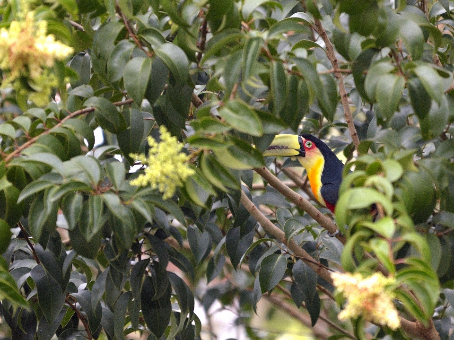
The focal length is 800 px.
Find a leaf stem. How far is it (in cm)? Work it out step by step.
Position in the image: (59, 125)
Edges: (4, 160), (131, 99)
Size in pixels = sqrt((131 - 4)^2 + (160 - 99)^2) = 141 px
Physical size: about 20.7 cm
Distance from the camera = focal length * physical size / size in pixels = 800 * 20.7 / 141 = 117.4 cm
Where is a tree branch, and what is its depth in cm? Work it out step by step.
Position in the image: (340, 82)
Edges: (316, 18), (357, 150)
Size in pixels = sqrt((357 - 316)^2 + (150 - 18)^2) = 138 px
Physical size: about 24.0 cm
Distance from the camera = focal length * physical size / size in pixels = 800 * 24.0 / 138 = 139.1 cm
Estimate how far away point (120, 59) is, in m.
1.130
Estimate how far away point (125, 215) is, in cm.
110.1
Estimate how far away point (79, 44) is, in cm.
138.9
